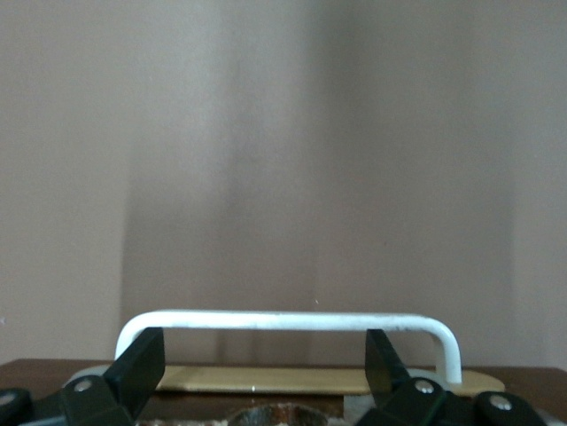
> What's the depth to the handle @ (284, 320)? Roughly is fine.
177 millimetres.
> What's the depth to point (316, 413)? Roughly is fine.
150 millimetres.
> What's the depth to point (396, 15)? Roughly is fine.
316 millimetres.
